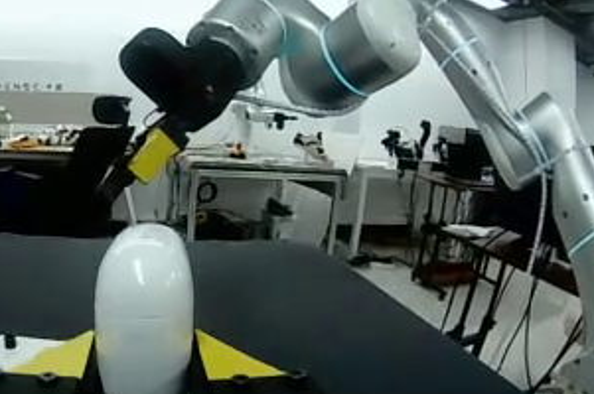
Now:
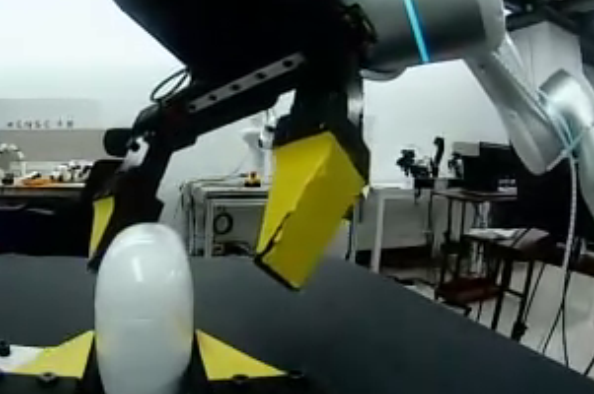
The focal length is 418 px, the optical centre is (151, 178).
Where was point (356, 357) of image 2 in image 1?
[321, 356]
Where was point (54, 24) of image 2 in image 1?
out of view
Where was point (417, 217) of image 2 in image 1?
[399, 197]
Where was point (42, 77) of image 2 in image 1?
[33, 40]
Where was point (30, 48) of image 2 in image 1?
[22, 10]
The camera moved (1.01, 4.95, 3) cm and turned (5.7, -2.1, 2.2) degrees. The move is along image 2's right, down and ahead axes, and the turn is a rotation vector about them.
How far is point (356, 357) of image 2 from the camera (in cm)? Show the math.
Same point in image 1: (321, 356)
Lens distortion: too large to triangulate
Depth by eye ≈ 32.1 cm
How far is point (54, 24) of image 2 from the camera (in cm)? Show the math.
Same point in image 1: out of view, so can't triangulate
Depth by eye ≈ 309.5 cm
